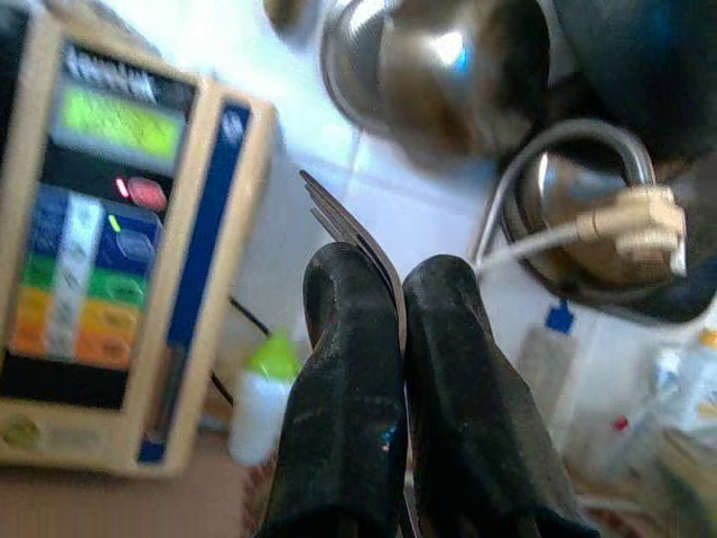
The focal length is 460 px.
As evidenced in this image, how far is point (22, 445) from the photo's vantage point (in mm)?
279

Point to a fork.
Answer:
(346, 230)

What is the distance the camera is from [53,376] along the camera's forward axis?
0.908 ft

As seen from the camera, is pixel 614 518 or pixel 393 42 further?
pixel 614 518

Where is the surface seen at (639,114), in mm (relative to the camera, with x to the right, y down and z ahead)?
(252, -141, 404)

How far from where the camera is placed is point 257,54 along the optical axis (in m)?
0.440

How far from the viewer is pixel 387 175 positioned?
0.496 metres

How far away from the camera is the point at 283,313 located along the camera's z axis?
0.483 metres

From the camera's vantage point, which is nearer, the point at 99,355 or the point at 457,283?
the point at 457,283

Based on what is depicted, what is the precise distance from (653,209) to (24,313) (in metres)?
0.440

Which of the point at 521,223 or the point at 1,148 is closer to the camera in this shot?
the point at 1,148

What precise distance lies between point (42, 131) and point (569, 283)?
0.523m

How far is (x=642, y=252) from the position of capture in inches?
14.97

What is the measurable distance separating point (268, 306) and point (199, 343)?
173 millimetres

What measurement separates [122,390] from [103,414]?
0.062ft

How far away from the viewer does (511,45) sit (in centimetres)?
39.2

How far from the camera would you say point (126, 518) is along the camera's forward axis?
0.970 feet

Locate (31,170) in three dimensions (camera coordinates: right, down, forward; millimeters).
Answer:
(-186, -57, 255)
